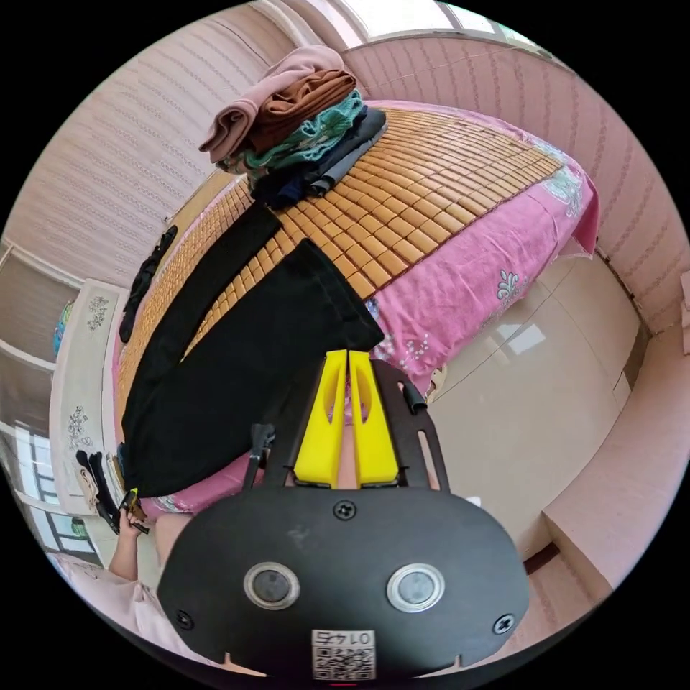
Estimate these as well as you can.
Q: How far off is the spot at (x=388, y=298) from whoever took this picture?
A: ~0.225m
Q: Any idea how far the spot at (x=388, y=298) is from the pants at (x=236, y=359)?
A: ~0.232m
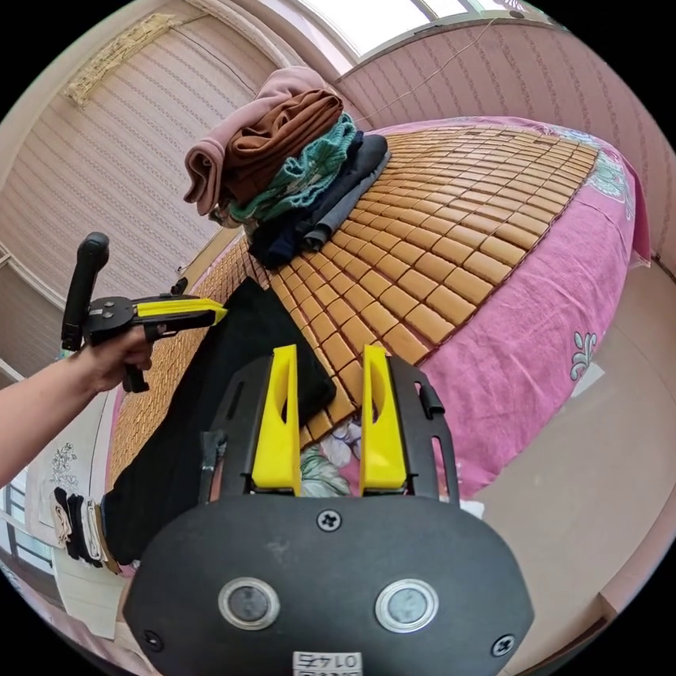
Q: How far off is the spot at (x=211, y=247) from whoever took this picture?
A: ~1.175m
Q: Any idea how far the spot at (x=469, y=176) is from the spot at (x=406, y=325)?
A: ~0.251m
